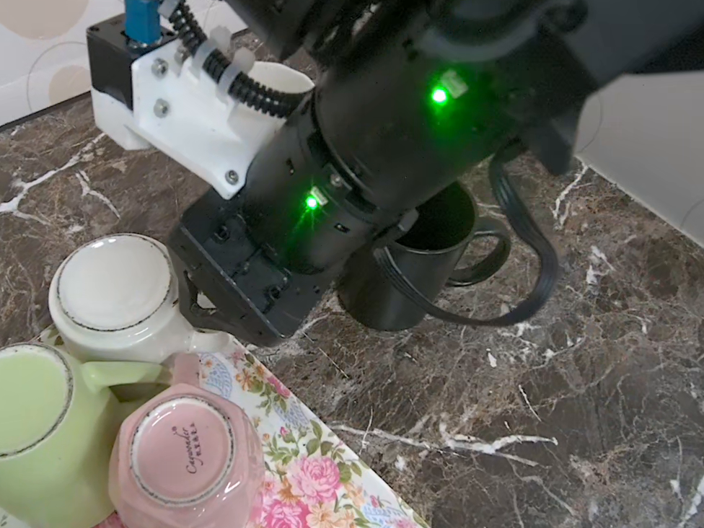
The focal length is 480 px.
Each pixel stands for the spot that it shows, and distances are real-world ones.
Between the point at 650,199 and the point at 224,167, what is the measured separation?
554 mm

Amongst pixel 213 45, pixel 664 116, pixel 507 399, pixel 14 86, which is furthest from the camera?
pixel 664 116

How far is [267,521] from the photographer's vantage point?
0.970 ft

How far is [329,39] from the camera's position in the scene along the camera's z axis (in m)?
0.15

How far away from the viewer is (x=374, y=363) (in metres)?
0.38

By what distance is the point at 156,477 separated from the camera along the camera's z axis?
0.645 ft

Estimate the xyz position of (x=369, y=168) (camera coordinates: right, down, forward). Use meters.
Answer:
(0.004, -0.028, 0.161)

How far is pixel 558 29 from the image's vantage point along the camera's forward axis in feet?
0.34

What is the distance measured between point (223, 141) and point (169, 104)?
31 millimetres

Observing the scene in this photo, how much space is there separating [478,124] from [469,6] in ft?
0.12

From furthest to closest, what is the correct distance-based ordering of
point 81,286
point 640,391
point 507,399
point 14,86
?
point 14,86 > point 640,391 > point 507,399 > point 81,286

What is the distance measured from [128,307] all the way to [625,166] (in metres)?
0.56

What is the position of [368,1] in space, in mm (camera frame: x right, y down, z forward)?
(3, -71, 147)

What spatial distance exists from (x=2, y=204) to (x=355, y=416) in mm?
353

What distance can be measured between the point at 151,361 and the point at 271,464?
10.6 centimetres

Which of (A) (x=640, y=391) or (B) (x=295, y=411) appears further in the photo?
(A) (x=640, y=391)

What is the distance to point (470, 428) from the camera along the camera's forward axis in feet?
1.20

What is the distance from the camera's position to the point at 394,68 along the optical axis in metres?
0.14

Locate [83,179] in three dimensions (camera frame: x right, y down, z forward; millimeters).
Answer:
(-254, -75, 425)

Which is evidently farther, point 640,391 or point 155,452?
point 640,391

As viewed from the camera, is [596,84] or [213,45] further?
[213,45]

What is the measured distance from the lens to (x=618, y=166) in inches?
24.17

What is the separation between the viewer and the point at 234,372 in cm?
34.7
